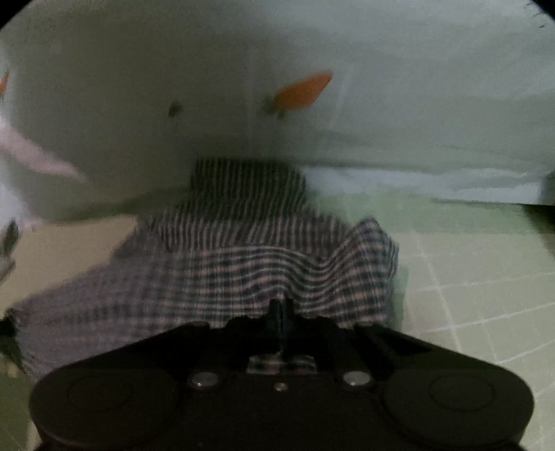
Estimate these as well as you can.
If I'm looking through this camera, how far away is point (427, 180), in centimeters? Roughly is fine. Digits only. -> 31
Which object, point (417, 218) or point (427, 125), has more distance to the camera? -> point (417, 218)
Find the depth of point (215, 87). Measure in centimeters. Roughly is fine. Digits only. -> 21
